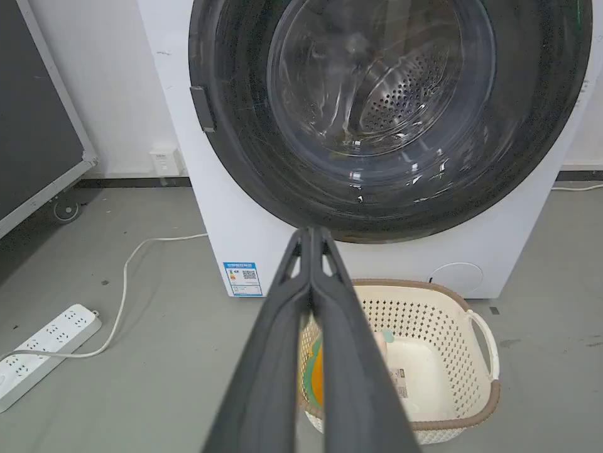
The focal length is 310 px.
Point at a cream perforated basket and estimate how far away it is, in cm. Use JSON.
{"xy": [451, 391], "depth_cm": 52.5}
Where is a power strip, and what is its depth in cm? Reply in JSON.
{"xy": [19, 372], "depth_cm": 59.7}
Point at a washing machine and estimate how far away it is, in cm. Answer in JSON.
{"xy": [376, 115], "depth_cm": 48.0}
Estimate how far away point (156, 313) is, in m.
0.730
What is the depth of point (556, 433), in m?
0.485
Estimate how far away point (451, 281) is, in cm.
64.0
